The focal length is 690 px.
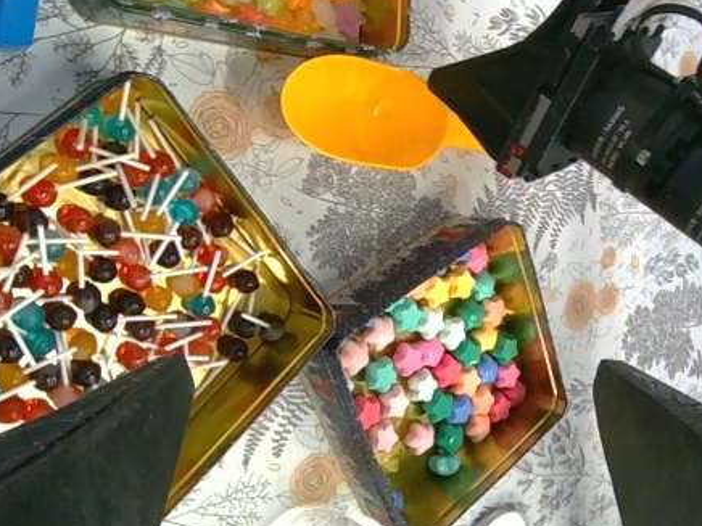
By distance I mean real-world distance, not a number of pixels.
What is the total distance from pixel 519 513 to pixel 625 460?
50.5 cm

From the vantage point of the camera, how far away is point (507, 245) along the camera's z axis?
0.49 meters

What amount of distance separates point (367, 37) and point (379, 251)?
0.14 m

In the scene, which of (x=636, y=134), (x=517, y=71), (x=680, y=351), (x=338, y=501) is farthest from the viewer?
(x=680, y=351)

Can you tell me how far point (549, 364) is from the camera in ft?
1.70

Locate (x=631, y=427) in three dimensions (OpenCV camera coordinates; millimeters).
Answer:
(50, 29, 119)

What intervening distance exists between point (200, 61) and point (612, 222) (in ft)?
1.32

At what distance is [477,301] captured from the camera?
0.51 meters

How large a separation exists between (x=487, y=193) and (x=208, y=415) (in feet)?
0.87

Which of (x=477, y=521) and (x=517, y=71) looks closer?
(x=517, y=71)

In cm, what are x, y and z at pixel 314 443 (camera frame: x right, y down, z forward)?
(-2.3, 12.0, 45.8)

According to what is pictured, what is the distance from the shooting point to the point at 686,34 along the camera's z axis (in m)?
0.65

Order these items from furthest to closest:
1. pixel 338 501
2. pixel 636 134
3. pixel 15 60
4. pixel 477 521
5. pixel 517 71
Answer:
pixel 477 521
pixel 338 501
pixel 517 71
pixel 15 60
pixel 636 134

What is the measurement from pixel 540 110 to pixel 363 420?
0.748 ft

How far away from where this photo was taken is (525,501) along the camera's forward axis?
595 mm

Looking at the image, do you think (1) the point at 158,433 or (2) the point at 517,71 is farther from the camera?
(2) the point at 517,71

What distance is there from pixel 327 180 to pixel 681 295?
0.46 metres

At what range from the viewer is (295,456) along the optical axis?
0.45 metres

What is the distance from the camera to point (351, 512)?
48.3 centimetres

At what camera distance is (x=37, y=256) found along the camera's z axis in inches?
13.20

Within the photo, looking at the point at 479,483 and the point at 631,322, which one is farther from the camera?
the point at 631,322

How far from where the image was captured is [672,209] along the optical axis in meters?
0.31

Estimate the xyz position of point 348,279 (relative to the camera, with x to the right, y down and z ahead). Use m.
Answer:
(-0.001, 0.011, 0.459)
